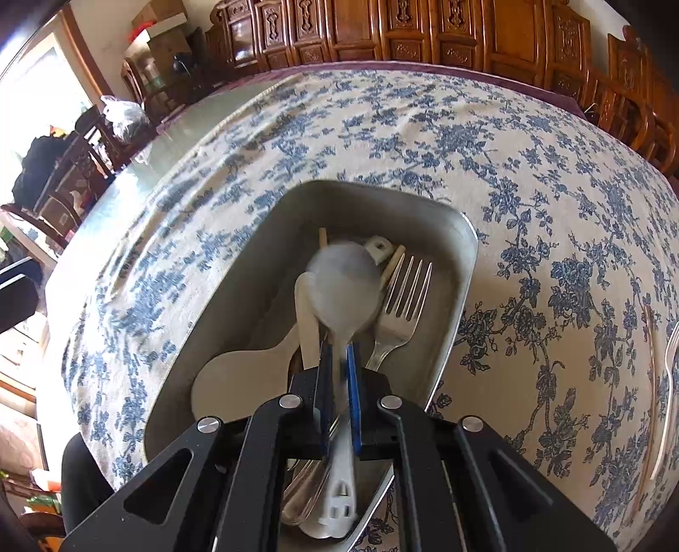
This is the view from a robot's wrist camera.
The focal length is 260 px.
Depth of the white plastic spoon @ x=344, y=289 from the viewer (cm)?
14.5 centimeters.
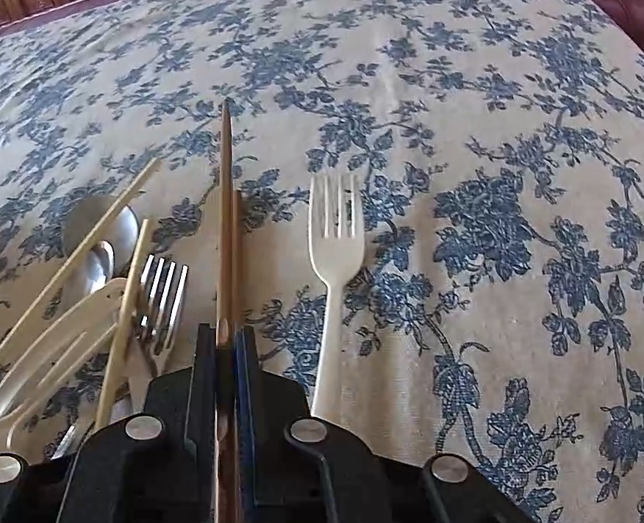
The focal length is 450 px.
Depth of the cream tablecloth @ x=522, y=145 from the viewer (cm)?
23.2 centimeters.
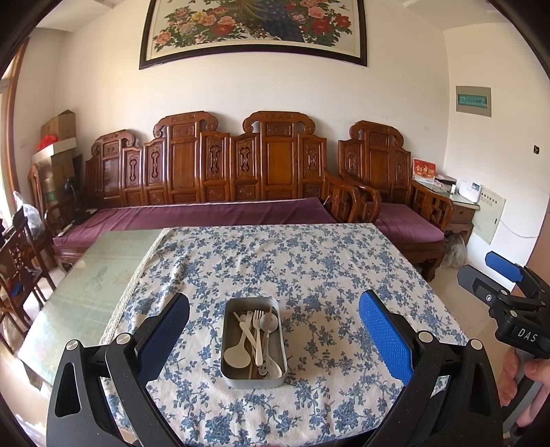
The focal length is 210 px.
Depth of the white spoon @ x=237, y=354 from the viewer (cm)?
37.7 centimeters.
